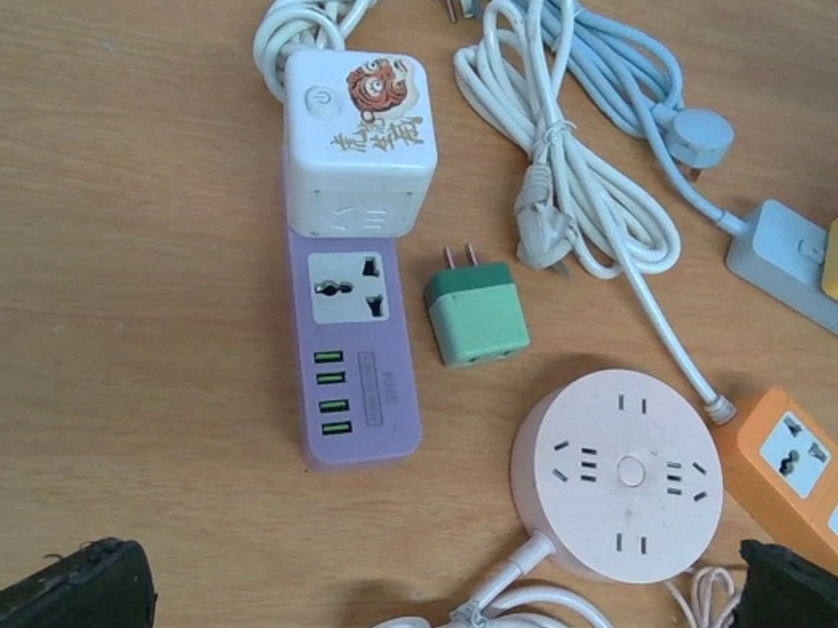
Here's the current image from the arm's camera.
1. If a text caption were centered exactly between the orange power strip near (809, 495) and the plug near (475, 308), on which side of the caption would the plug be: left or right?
left
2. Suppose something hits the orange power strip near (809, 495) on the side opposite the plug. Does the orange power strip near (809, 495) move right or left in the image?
left
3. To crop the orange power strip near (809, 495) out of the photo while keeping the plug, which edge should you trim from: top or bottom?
bottom
